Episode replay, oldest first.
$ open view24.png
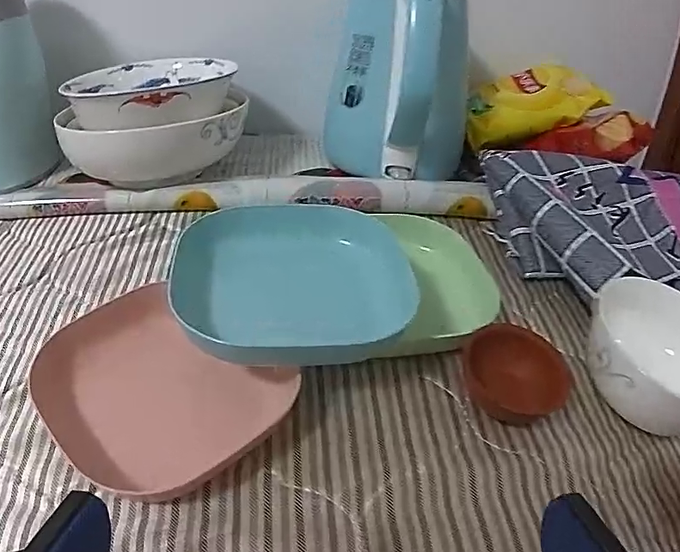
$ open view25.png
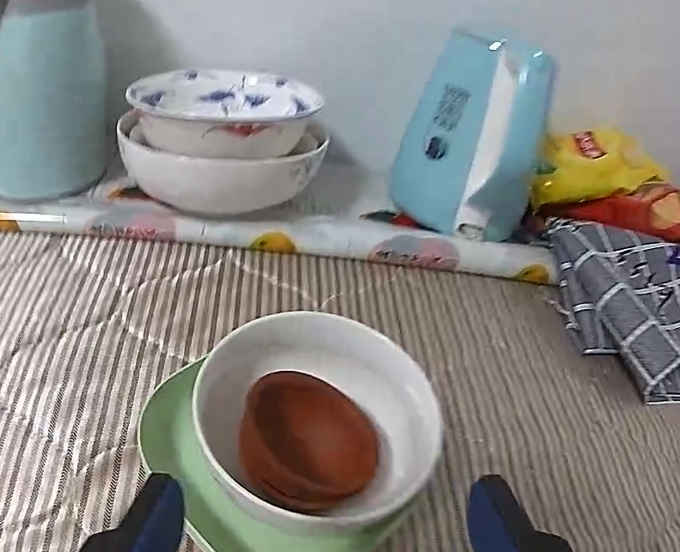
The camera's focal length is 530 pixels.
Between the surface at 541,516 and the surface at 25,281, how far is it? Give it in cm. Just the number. 41.9
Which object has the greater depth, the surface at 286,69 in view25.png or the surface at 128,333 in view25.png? surface at 286,69 in view25.png
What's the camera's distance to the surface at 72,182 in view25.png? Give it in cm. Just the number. 45.8
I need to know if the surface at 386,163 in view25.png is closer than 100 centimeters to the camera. Yes
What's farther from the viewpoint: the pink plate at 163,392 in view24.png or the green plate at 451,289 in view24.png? green plate
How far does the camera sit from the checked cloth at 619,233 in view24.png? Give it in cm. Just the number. 44.1
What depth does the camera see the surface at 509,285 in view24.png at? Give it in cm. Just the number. 41.8
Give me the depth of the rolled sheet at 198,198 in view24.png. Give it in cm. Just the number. 44.9
